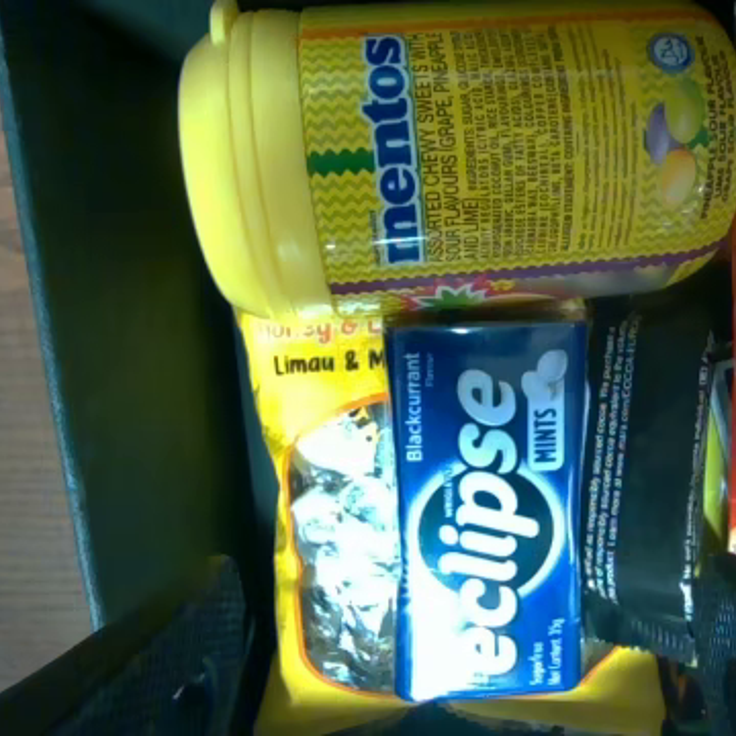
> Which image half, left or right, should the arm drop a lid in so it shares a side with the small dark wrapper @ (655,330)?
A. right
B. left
A
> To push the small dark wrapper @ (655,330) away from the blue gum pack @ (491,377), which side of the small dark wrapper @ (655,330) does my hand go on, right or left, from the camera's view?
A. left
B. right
A
